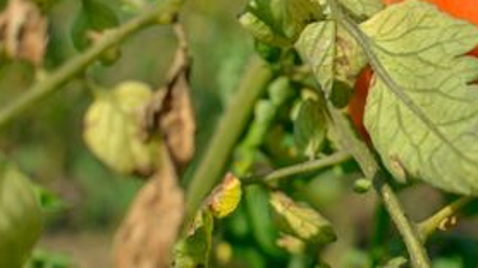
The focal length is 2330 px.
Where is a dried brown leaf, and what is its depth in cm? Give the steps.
Pixel: (176, 109)
Opposite edges: (176, 165), (177, 26)
Size in the image = √((177 − 176)² + (165 − 26)²) = 139 px
True size ≈ 3.9 cm
Distance from the camera = focal length × true size / size in the image = 2330 × 3.9 / 139 = 65.4 cm
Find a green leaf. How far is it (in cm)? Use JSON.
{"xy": [444, 107], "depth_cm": 56.0}
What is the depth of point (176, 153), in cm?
65.3
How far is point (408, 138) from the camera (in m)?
0.56
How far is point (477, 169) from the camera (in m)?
0.55
